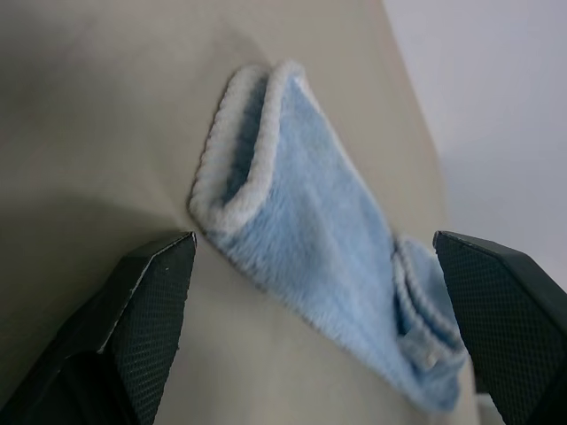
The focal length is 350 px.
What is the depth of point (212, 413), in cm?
9.4
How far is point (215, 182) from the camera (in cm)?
10.6
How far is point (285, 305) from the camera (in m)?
0.136
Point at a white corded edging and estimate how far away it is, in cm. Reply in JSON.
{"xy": [217, 217], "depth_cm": 10.0}
